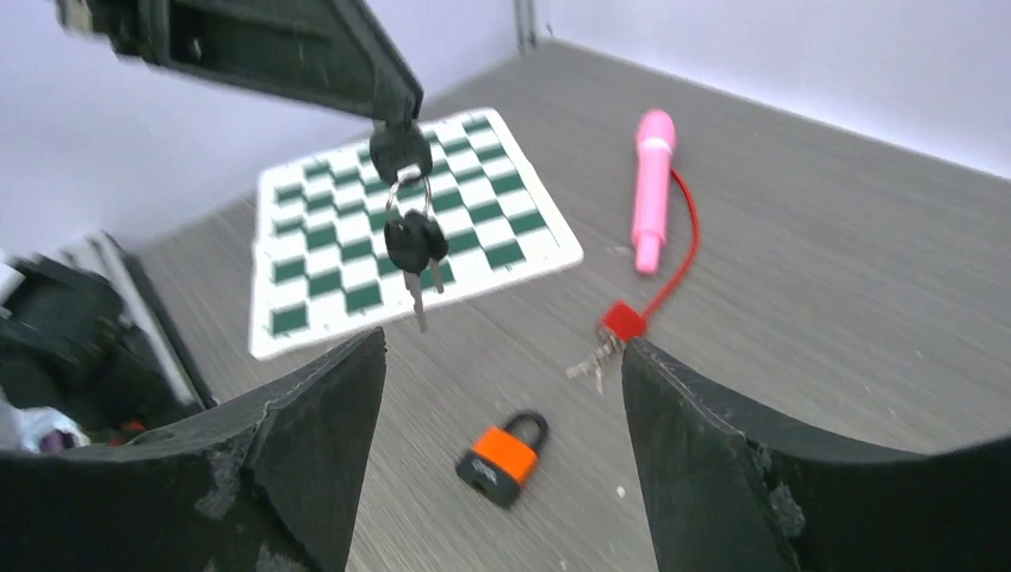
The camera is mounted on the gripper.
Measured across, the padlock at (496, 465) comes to 4.2 cm.
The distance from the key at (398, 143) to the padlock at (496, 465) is 24.4 cm.
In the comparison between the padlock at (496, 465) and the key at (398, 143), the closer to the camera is the key.
